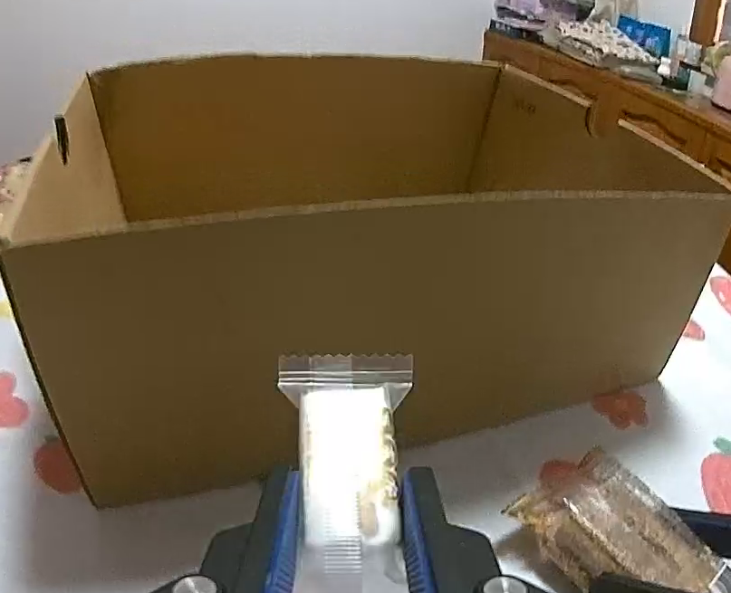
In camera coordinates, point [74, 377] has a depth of 15.5 cm.
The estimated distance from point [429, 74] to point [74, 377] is 32.6 cm.
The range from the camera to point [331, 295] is 17.1 cm.
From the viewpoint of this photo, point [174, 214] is 37.2 cm away.
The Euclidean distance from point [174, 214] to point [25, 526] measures 24.3 cm.
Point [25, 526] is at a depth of 18.1 cm.
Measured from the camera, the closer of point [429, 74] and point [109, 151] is point [109, 151].
